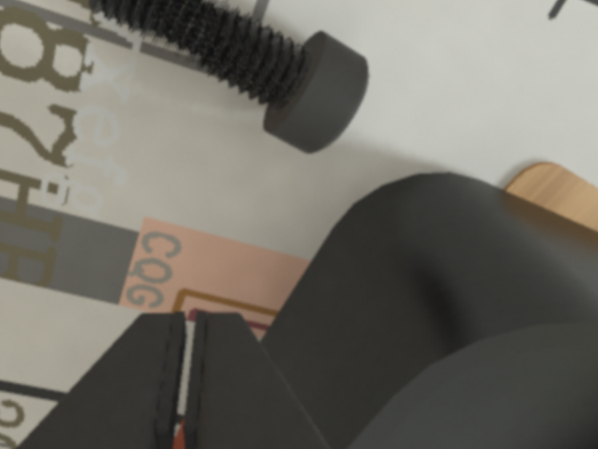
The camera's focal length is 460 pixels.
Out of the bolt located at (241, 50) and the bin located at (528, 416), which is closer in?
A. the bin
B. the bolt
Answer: B
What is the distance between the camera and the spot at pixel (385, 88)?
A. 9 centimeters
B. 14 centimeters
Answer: B
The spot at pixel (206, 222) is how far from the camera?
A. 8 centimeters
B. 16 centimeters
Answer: B
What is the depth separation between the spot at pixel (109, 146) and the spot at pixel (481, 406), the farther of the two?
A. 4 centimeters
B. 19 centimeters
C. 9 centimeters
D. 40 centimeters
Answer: C
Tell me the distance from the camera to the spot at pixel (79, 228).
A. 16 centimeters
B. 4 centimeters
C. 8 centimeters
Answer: A
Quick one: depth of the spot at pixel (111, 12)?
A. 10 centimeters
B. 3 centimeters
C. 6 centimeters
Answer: A
